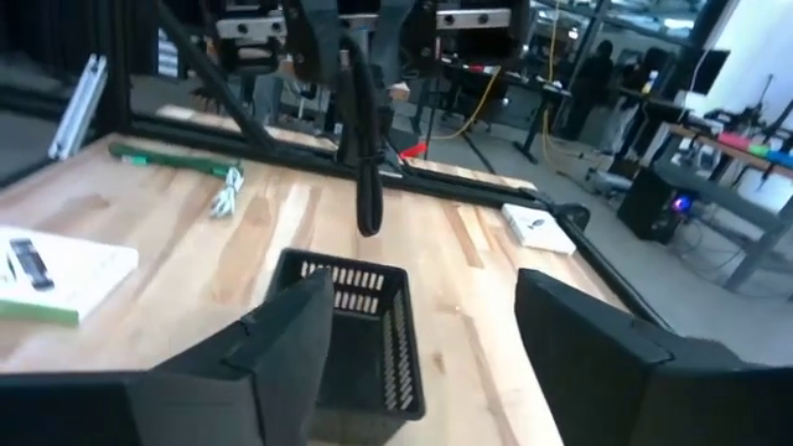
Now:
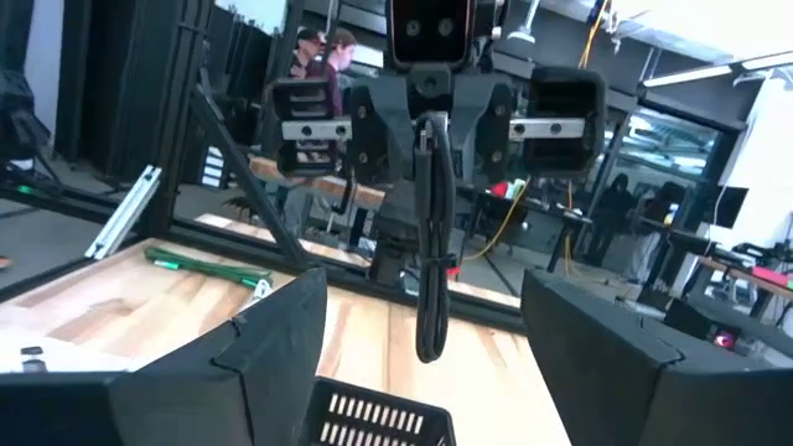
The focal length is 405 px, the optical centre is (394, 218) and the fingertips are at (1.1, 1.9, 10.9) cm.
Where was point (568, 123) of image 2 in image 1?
[495, 12]
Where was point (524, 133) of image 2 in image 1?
[454, 23]
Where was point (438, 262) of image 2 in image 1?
[369, 160]
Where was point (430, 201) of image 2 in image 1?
[357, 109]
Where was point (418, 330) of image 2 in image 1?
[359, 215]
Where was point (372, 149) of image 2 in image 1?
[307, 49]
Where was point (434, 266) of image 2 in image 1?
[366, 165]
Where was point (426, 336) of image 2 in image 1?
[365, 219]
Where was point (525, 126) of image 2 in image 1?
[455, 17]
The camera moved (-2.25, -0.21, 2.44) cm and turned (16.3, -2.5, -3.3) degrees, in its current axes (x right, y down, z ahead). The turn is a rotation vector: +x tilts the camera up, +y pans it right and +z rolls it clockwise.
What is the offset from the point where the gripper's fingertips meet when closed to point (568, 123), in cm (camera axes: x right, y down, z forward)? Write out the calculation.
Same point in image 1: (495, 12)
Lens distortion: small
Without the rotation = (495, 12) rotated by (-16.3, 2.5, 3.3) degrees = (511, 146)
Disparity in x = 511 − 568 = -57 px
Pixels from centre = 511 − 394 = 117 px
Depth = (focal length × move right − pixels from centre × move ahead) ÷ disparity = (405 × (-2.25) − 117 × 2.44) ÷ (-57) = (-911.25 − 285.48) ÷ (-57) = -1196.73 ÷ (-57) = 21.0 cm
Right of the camera = (x − centre x) × depth ÷ focal length = (568 − 394) × 21.0 ÷ 405 = 9.0 cm
Down from the camera = (y − centre y) × depth ÷ focal length = (123 − 218) × 21.0 ÷ 405 = -4.9 cm
From the fingertips = (right, down, depth) − fingertips = (9.0, -4.9, 21.0) − (1.1, 1.9, 10.9) = (7.9, -6.8, 10.1) cm
Between the fingers? no
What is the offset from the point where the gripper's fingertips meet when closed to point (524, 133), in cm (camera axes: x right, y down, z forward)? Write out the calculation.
Same point in image 1: (454, 23)
Lens distortion: small
Without the rotation = (454, 23) rotated by (-16.3, 2.5, 3.3) degrees = (473, 154)
Disparity in x = 473 − 524 = -51 px
Pixels from centre = 473 − 394 = 79 px
Depth = (focal length × move right − pixels from centre × move ahead) ÷ disparity = (405 × (-2.25) − 79 × 2.44) ÷ (-51) = (-911.25 − 192.76) ÷ (-51) = -1104.01 ÷ (-51) = 21.6 cm
Right of the camera = (x − centre x) × depth ÷ focal length = (524 − 394) × 21.6 ÷ 405 = 6.9 cm
Down from the camera = (y − centre y) × depth ÷ focal length = (133 − 218) × 21.6 ÷ 405 = -4.5 cm
From the fingertips = (right, down, depth) − fingertips = (6.9, -4.5, 21.6) − (1.1, 1.9, 10.9) = (5.8, -6.4, 10.7) cm
Between the fingers? no
